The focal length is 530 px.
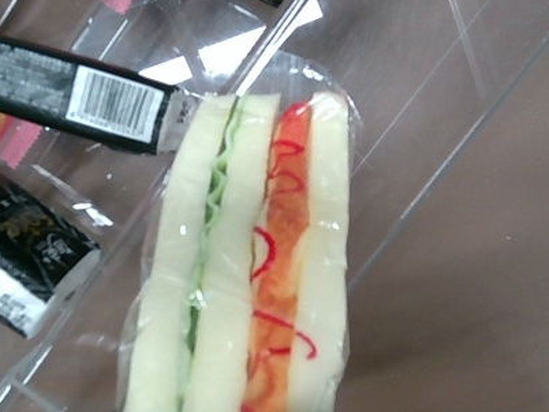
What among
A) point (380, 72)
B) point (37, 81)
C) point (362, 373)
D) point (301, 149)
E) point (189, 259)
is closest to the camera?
point (189, 259)

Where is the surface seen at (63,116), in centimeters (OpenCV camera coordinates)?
(-7.6, -3.2, 18.8)

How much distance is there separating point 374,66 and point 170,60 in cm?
12.5

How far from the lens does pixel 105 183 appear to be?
1.098 ft

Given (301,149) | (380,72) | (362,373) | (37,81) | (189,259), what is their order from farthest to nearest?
(362,373), (380,72), (37,81), (301,149), (189,259)

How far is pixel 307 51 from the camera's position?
0.321 meters

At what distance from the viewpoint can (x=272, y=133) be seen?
15.8cm

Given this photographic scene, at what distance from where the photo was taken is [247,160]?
150 mm

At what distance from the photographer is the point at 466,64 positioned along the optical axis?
12.51 inches

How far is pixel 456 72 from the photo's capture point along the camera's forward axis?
319mm

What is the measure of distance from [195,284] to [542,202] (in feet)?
0.891

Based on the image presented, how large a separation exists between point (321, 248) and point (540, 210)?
0.245 m

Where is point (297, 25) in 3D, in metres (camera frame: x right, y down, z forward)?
(0.013, -0.110, 0.320)

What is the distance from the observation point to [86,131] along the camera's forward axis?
19.0 cm

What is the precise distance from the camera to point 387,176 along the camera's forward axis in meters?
0.328

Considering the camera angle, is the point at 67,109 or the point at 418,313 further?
the point at 418,313

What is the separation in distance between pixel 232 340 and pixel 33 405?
29.8 centimetres

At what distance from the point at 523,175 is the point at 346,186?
0.226 meters

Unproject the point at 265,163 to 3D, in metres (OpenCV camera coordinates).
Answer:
(-0.003, -0.012, 0.150)

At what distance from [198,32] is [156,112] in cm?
15.2

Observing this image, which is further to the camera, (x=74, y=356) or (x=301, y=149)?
(x=74, y=356)

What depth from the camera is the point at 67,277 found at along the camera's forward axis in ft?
0.701

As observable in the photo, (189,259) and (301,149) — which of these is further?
(301,149)
